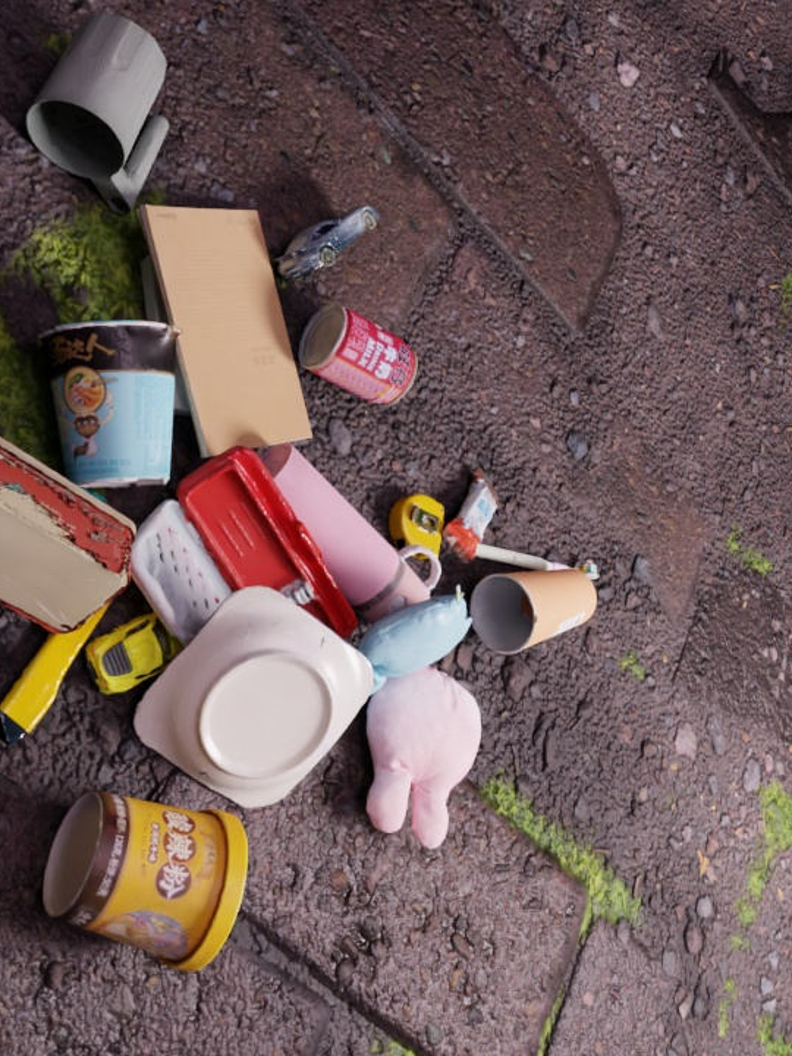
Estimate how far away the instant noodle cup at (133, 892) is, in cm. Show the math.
Opposite edges: (51, 846), (242, 900)
Real size: about 14.5 cm
Size in the image = sqrt((242 - 51)^2 + (900 - 846)^2) = 198 px
Focal length: about 1350 px
Distance from the camera = focal length * real size / size in the image = 1350 * 14.5 / 198 = 98.9 cm
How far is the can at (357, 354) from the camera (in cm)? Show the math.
Opposite edges: (305, 327), (411, 384)
Real size: about 11.0 cm
Size in the image = sqrt((411 - 305)^2 + (384 - 327)^2) = 120 px
Distance from the camera = focal length * real size / size in the image = 1350 * 11.0 / 120 = 123.8 cm
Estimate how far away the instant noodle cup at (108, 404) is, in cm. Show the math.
Opposite edges: (108, 320), (108, 488)
Real size: about 13.0 cm
Size in the image = 488 - 320 = 168 px
Distance from the camera = focal length * real size / size in the image = 1350 * 13.0 / 168 = 104.5 cm
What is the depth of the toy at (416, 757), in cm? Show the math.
Opposite edges: (428, 666), (428, 848)
Real size: about 16.3 cm
Size in the image = 848 - 666 = 182 px
Distance from the camera = focal length * real size / size in the image = 1350 * 16.3 / 182 = 120.9 cm
